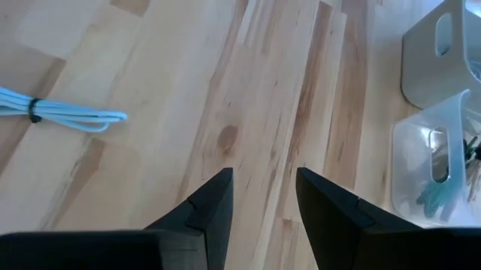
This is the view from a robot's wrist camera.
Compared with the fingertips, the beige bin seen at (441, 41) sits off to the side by 224 mm right.
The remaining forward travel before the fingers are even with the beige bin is 215 mm.
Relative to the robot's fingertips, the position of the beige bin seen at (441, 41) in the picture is higher.
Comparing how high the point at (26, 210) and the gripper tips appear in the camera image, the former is lower.
